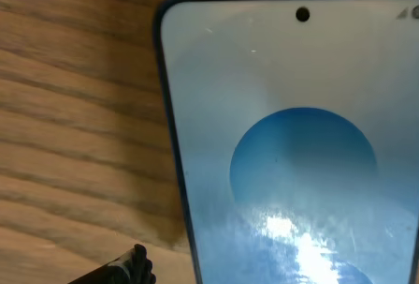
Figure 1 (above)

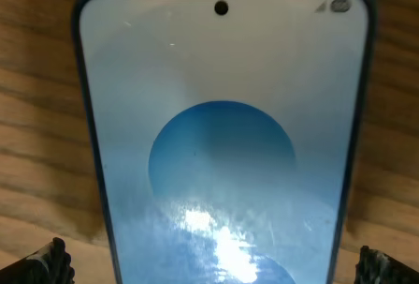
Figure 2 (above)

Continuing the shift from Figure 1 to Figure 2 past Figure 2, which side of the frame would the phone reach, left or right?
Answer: Left.
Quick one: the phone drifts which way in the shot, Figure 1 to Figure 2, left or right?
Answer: Left.
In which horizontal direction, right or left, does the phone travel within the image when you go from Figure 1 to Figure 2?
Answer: Left.
